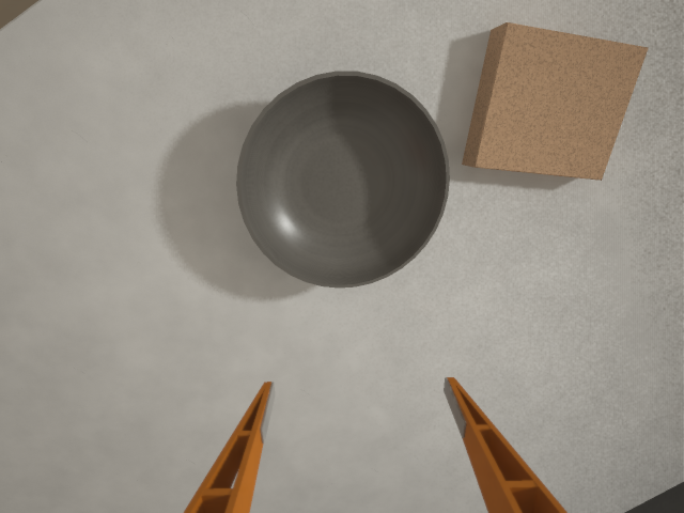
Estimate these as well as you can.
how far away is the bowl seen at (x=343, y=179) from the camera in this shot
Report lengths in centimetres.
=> Estimated at 31.5 centimetres.
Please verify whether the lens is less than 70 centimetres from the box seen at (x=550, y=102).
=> Yep.
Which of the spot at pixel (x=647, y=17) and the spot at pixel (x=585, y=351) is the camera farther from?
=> The spot at pixel (x=585, y=351) is the more distant one.
